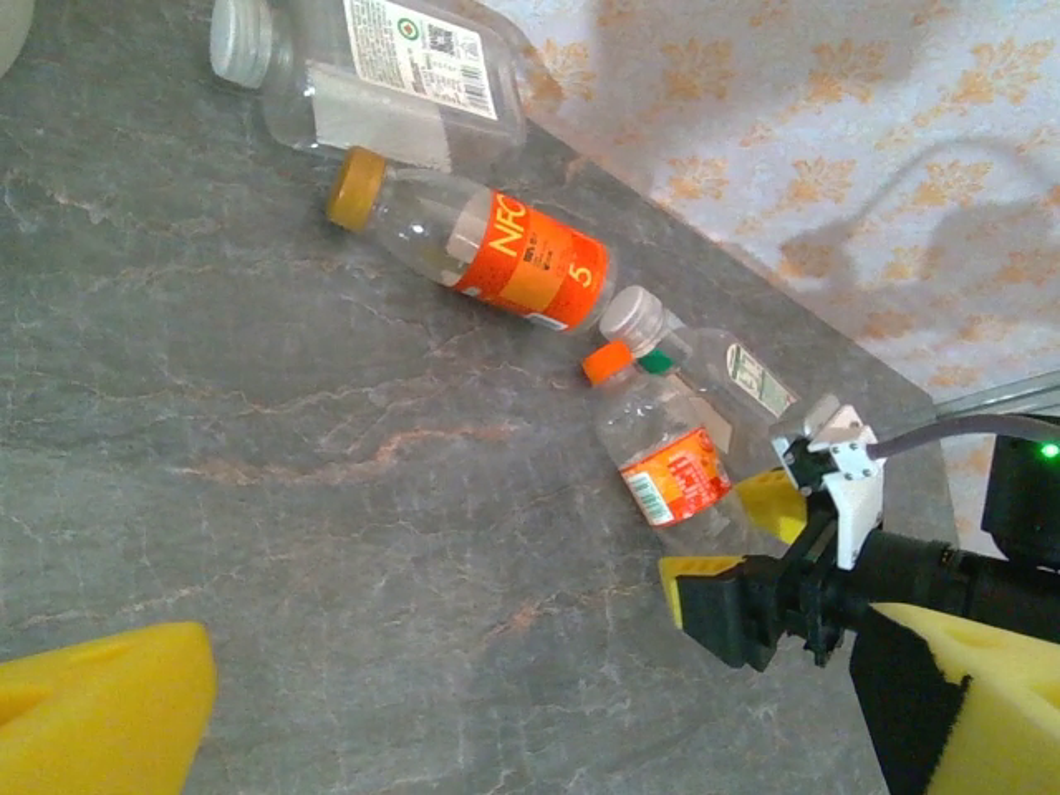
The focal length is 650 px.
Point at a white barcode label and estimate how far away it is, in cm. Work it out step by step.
Position in the image: (650, 497)
Edges: (634, 474), (664, 523)
Apparent size = sqrt((664 - 634)**2 + (523 - 474)**2) = 57 px
Real size ~ 3.4 cm
Depth = focal length * real size / apparent size = 650 * 3.4 / 57 = 38.8 cm
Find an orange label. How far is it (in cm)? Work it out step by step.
Position in the image: (535, 269)
Edges: (517, 312), (556, 220)
Apparent size = sqrt((556 - 517)**2 + (312 - 220)**2) = 100 px
Real size ~ 5.4 cm
Depth = focal length * real size / apparent size = 650 * 5.4 / 100 = 35.1 cm
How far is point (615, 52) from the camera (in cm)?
42.9
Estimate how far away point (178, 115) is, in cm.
31.1
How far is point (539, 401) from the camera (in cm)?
39.4
